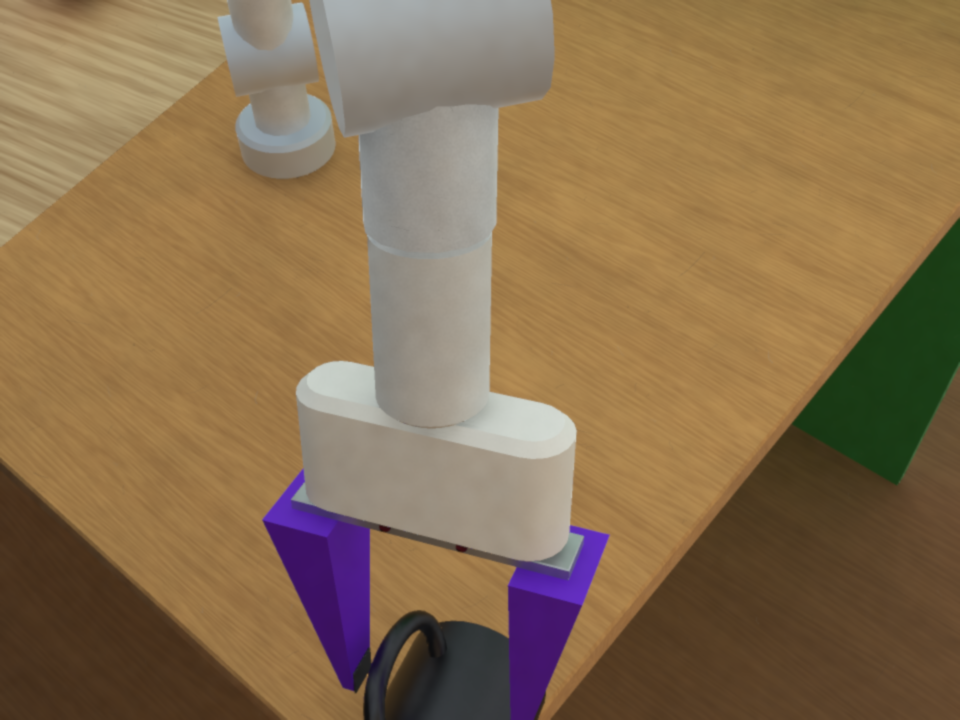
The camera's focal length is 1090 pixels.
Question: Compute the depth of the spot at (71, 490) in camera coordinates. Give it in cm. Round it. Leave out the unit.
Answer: 72

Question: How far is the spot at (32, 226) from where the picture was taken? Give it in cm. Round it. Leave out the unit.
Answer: 88

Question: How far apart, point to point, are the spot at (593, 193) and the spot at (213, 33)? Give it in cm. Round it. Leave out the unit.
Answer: 42

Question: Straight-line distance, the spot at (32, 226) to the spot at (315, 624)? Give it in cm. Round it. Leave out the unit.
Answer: 53

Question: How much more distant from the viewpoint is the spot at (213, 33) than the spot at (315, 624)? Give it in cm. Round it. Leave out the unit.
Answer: 54

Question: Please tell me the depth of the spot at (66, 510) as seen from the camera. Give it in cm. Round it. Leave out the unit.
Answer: 71

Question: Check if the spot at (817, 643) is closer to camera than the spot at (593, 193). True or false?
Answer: False

